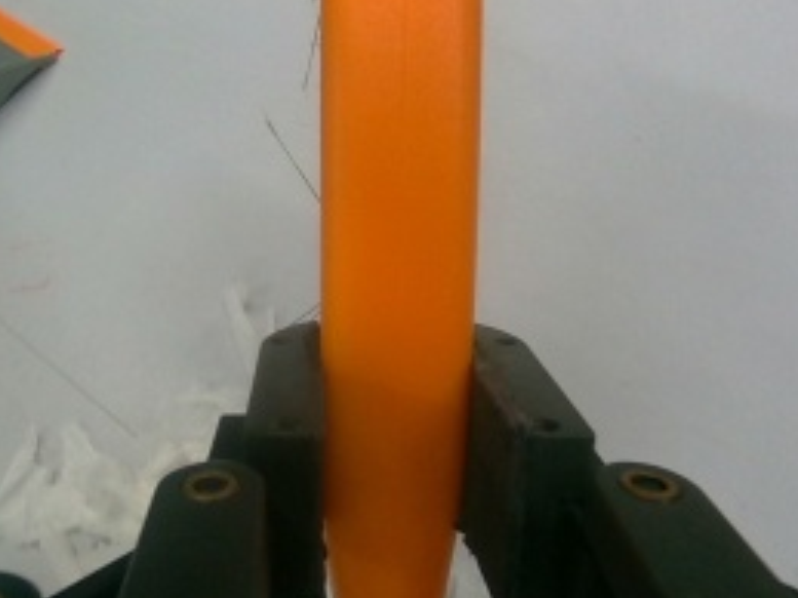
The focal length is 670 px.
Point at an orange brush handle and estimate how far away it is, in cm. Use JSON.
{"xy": [402, 204], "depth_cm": 8.8}
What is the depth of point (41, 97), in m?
0.33
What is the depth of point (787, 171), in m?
0.23
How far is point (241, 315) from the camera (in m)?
0.26
